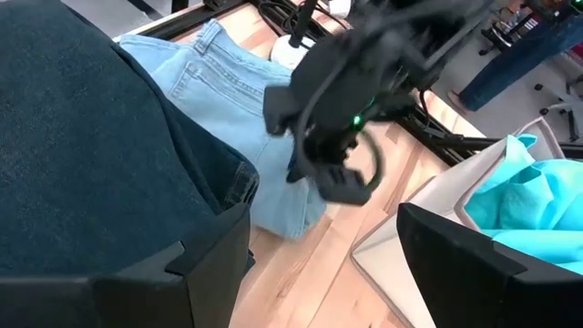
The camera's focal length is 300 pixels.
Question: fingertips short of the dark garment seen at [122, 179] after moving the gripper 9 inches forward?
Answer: No.

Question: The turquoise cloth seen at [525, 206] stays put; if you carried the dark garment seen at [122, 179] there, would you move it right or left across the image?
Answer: Right.

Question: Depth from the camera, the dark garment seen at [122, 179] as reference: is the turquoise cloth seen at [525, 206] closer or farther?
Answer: Farther.

